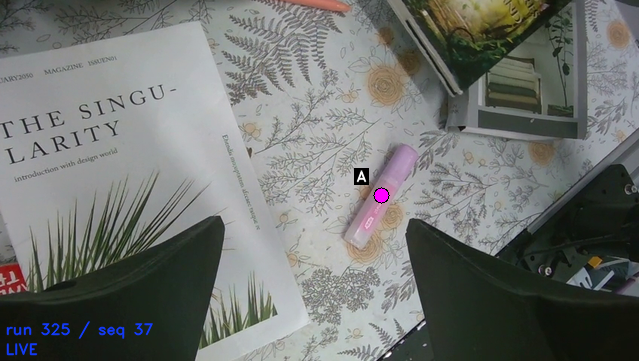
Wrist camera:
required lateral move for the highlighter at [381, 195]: right
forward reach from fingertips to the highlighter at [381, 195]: 121 millimetres
